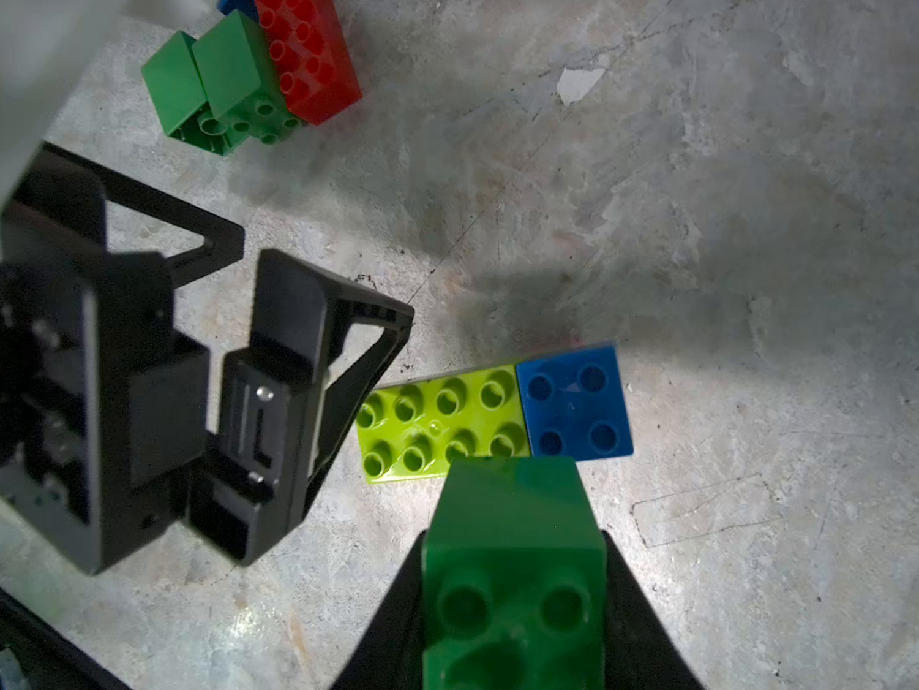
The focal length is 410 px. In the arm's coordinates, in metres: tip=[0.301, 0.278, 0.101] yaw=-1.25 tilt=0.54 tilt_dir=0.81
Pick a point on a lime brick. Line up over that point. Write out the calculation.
Lime brick: pixel (440, 423)
Going straight down, the gripper lands at: (507, 554)
Gap right in the image ≈ -0.037 m
Gap up in the image ≈ 0.016 m
Image right, in the arm's axes = (cos(yaw), sin(yaw)) = (cos(-1.25), sin(-1.25)) = (0.315, -0.949)
Image up, in the arm's axes = (-sin(yaw), cos(yaw)) = (0.949, 0.315)
Move = gap right × image right + gap up × image up = -0.037 × (0.315, -0.949) + 0.016 × (0.949, 0.315) = (0.004, 0.040) m
New position = tip + move = (0.301, 0.278) + (0.004, 0.040) = (0.305, 0.318) m
Length of the move = √(0.004² + 0.040²) = 0.040 m
Already lined up (within 0.02 m)? 0.040 ≥ 0.02, so no
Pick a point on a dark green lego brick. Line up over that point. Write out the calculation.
Dark green lego brick: pixel (510, 528)
Going straight down, the gripper lands at: (507, 554)
Gap right in the image ≈ 0.006 m
Gap up in the image ≈ 0.015 m
Image right, in the arm's axes = (cos(yaw), sin(yaw)) = (cos(-1.25), sin(-1.25)) = (0.315, -0.949)
Image up, in the arm's axes = (-sin(yaw), cos(yaw)) = (0.949, 0.315)
Move = gap right × image right + gap up × image up = 0.006 × (0.315, -0.949) + 0.015 × (0.949, 0.315) = (0.016, -0.001) m
New position = tip + move = (0.301, 0.278) + (0.016, -0.001) = (0.317, 0.277) m
Length of the move = √(0.016² + (-0.001)²) = 0.016 m
Already lined up (within 0.02 m)? 0.016 < 0.02, so yes
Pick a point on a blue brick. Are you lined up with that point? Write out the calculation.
Blue brick: pixel (573, 403)
Going straight down, the gripper lands at: (507, 554)
Gap right in the image ≈ 0.011 m
Gap up in the image ≈ 0.026 m
Image right, in the arm's axes = (cos(yaw), sin(yaw)) = (cos(-1.25), sin(-1.25)) = (0.315, -0.949)
Image up, in the arm's axes = (-sin(yaw), cos(yaw)) = (0.949, 0.315)
Move = gap right × image right + gap up × image up = 0.011 × (0.315, -0.949) + 0.026 × (0.949, 0.315) = (0.028, -0.002) m
New position = tip + move = (0.301, 0.278) + (0.028, -0.002) = (0.329, 0.276) m
Length of the move = √(0.028² + (-0.002)²) = 0.028 m
Lined up (within 0.02 m)? 0.028 ≥ 0.02, so no
